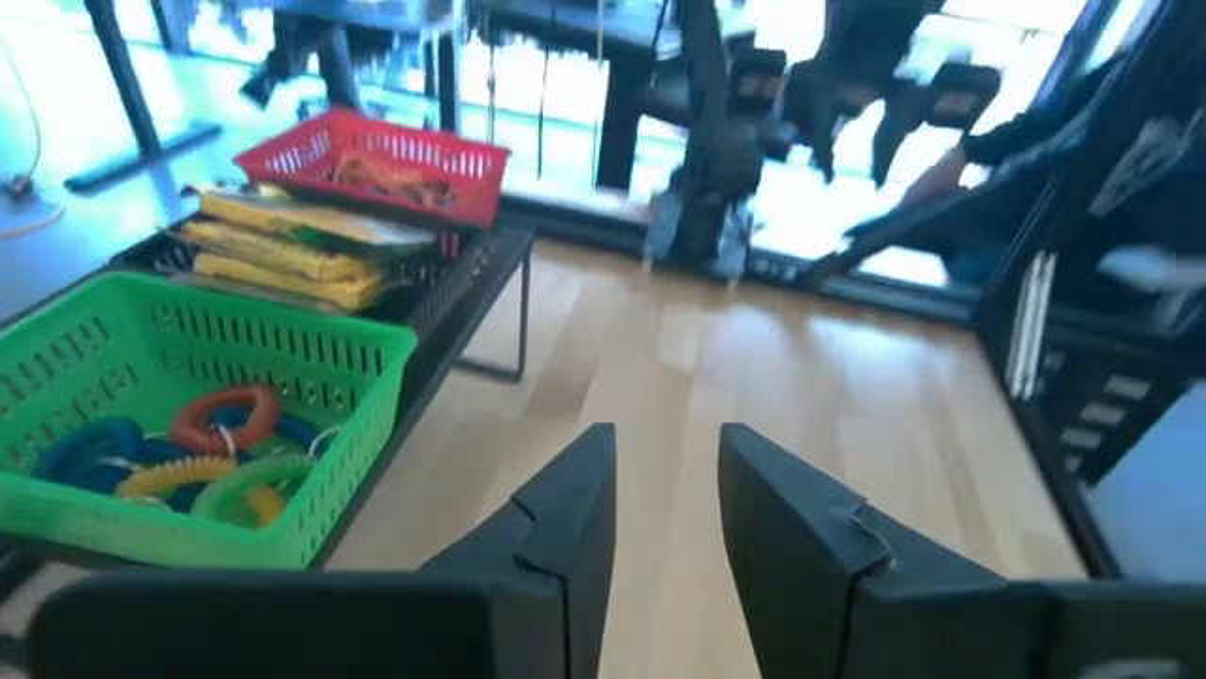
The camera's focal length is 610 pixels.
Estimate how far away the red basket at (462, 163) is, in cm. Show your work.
Physical size ≈ 15.8 cm
Edge pixels: (270, 139), (499, 187)
Size in the image = sqrt((499 - 270)^2 + (187 - 139)^2) = 234 px
Distance = focal length * physical size / size in the image = 610 * 15.8 / 234 = 41.2 cm
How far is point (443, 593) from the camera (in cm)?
3.5
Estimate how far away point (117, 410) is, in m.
0.28
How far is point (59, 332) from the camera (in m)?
0.26
